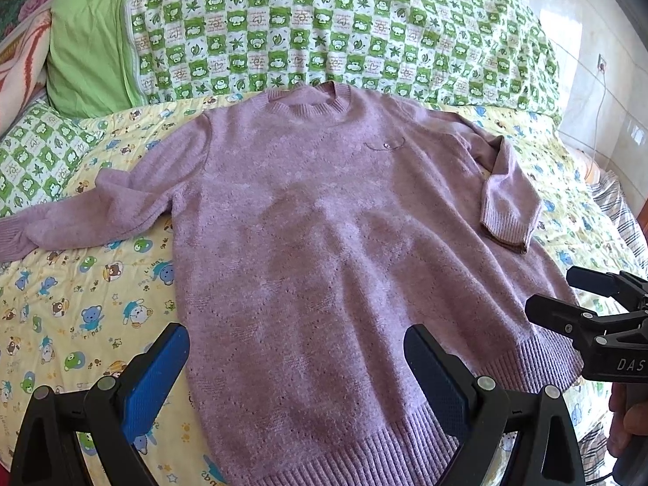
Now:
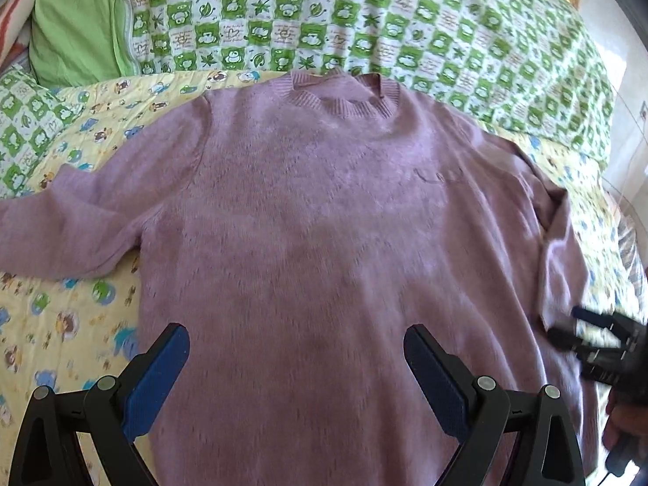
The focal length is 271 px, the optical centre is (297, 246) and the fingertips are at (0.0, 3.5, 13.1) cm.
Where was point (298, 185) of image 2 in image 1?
[277, 163]
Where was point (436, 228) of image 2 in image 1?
[384, 179]
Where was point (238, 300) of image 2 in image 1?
[242, 230]
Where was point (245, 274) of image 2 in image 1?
[245, 216]
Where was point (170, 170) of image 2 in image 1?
[186, 164]
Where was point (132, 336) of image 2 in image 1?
[167, 266]
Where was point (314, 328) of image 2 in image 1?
[294, 237]
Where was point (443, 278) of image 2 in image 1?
[392, 207]
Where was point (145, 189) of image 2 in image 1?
[169, 179]
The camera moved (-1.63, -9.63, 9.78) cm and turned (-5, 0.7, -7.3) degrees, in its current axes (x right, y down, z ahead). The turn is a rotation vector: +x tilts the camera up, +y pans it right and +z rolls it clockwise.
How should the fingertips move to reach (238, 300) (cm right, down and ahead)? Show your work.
Match in image 1: (242, 230)
Lens distortion: small
With the camera's turn undone = (242, 230) rotated by (5, -0.7, 7.3) degrees = (242, 199)
Disparity in y = 199 - 300 = -101 px
Pixels from centre = 199 - 246 = -47 px
Depth = (focal length * move down - pixels from centre * move ahead) / disparity = (271 * (-9.63) - (-47) * 9.78) / (-101) = (-2609.73 - (-459.66)) / (-101) = -2150.07 / (-101) = 21.3 cm
Right of the camera ~ -4.9 cm
Down from the camera ~ 4.3 cm
Offset = (right, down, depth) - fingertips = (-4.9, 4.3, 21.3) - (0.0, 3.5, 13.1) = (-4.9, 0.8, 8.2) cm
Is that point where the fingertips would close? no
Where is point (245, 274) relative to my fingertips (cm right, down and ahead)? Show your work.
Match in image 1: (245, 216)
Lens distortion: small
With the camera's turn undone = (245, 216) rotated by (5, -0.7, 7.3) degrees = (247, 185)
Disparity in y = 185 - 274 = -89 px
Pixels from centre = 185 - 246 = -61 px
Depth = (focal length * move down - pixels from centre * move ahead) / disparity = (271 * (-9.63) - (-61) * 9.78) / (-89) = (-2609.73 - (-596.58)) / (-89) = -2013.15 / (-89) = 22.6 cm
Right of the camera ~ -4.5 cm
Down from the camera ~ 2.3 cm
Offset = (right, down, depth) - fingertips = (-4.5, 2.3, 22.6) - (0.0, 3.5, 13.1) = (-4.5, -1.2, 9.5) cm
Is that point where the fingertips would close? no
